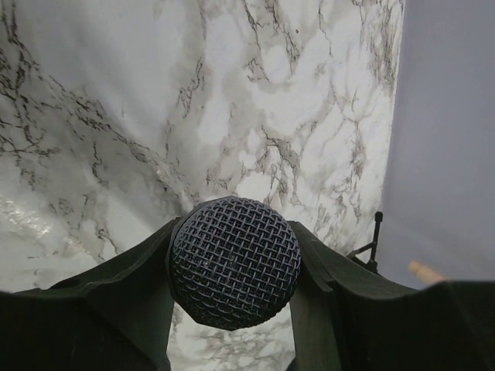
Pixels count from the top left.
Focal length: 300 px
| the microphone - width | 49 mm |
| camera-to-microphone distance | 105 mm |
